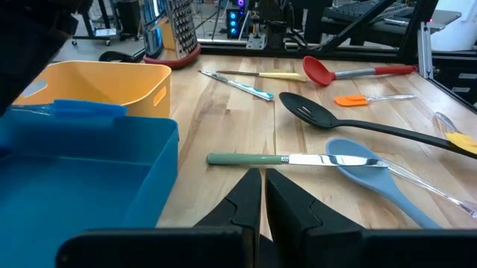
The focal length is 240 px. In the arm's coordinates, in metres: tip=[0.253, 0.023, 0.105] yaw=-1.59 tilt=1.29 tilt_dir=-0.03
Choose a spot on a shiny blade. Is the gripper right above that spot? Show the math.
Shiny blade: pixel (329, 160)
Where the gripper would land: below the image
Error right in the image: about 0.092 m
Error up in the image: about 0.130 m
Image right, in the arm's axes = (cos(yaw), sin(yaw)) = (cos(-1.59), sin(-1.59)) = (-0.019, -1.000)
Image up, in the arm's axes = (-sin(yaw), cos(yaw)) = (1.000, -0.019)
Move = error right * image right + error up * image up = 0.092 * (-0.019, -1.000) + 0.130 * (1.000, -0.019) = (0.128, -0.094) m
Target = tip + move = (0.253, 0.023) + (0.128, -0.094) = (0.381, -0.071) m
Distance to move = sqrt(0.128^2 + (-0.094)^2) = 0.159 m
Lined up (within 0.02 m)? 0.159 >= 0.02, so no
